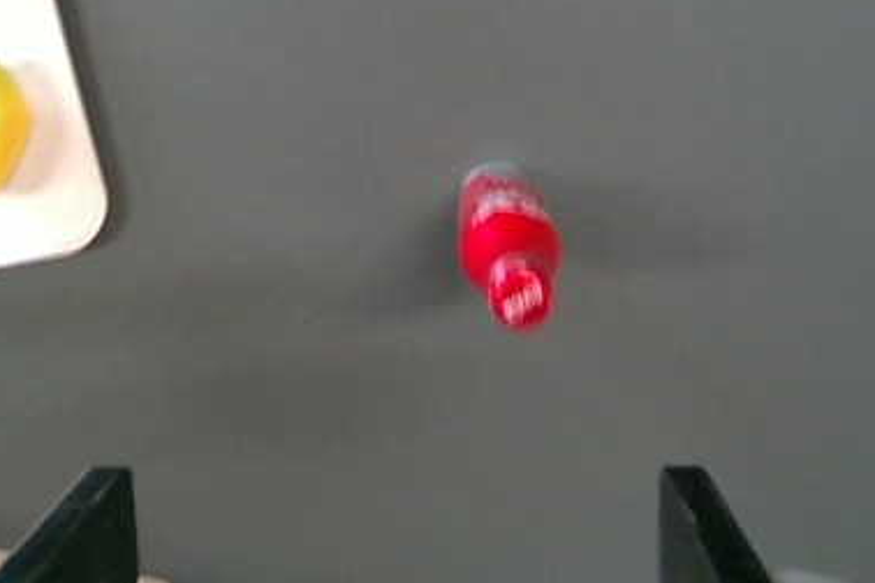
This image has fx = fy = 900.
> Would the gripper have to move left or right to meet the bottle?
Right.
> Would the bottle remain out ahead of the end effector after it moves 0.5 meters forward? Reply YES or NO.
NO.
